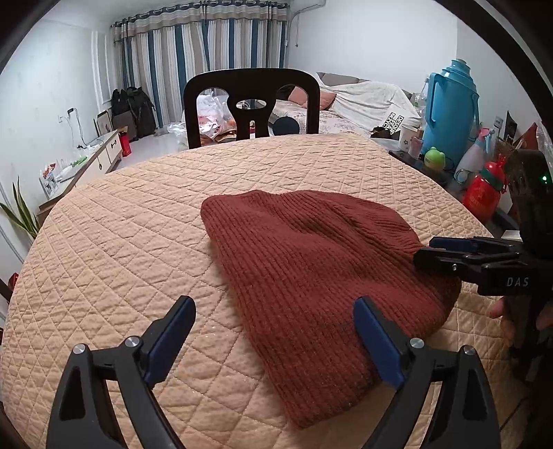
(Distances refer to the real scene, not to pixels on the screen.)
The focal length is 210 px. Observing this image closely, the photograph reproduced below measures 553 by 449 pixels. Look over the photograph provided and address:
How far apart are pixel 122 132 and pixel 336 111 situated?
2.79 m

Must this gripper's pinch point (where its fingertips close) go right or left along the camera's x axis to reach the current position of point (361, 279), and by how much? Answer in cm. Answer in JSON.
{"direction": "right", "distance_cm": 6.5}

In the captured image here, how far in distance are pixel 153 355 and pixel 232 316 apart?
0.351 feet

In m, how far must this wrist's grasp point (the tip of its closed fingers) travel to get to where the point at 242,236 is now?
0.06

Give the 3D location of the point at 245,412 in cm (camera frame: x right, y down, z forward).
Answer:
(-1.9, 12.2, 11.0)

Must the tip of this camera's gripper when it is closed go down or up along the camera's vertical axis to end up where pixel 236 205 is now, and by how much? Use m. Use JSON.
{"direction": "up", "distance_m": 0.065}

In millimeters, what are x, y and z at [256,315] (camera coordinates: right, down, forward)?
(-10, 46, 120)

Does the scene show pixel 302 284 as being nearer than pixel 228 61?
Yes

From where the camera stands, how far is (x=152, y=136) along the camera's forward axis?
2.82m

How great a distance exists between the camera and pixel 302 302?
4.85 inches

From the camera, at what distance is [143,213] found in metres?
0.26

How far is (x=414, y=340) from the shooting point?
0.07 m

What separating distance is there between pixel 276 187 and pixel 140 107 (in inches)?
143.86

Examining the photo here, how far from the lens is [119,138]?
81.59 inches

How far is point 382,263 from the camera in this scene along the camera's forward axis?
0.15m

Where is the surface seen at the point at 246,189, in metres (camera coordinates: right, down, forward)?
(-0.038, -0.068, 0.297)

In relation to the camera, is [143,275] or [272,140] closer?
[143,275]

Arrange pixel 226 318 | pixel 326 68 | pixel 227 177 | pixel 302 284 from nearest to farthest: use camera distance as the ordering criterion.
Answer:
1. pixel 302 284
2. pixel 226 318
3. pixel 227 177
4. pixel 326 68

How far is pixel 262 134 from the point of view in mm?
571

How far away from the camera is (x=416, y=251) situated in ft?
0.49

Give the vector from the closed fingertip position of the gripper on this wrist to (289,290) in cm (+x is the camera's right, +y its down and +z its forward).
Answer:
(1.0, -0.2, -0.2)

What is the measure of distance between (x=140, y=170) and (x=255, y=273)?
367mm

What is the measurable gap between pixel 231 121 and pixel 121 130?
2156 millimetres

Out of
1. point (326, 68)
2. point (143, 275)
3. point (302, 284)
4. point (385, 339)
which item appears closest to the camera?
point (385, 339)

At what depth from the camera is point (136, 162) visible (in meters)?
2.09

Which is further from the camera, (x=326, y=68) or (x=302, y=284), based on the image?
(x=326, y=68)

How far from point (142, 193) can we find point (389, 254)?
34.5cm
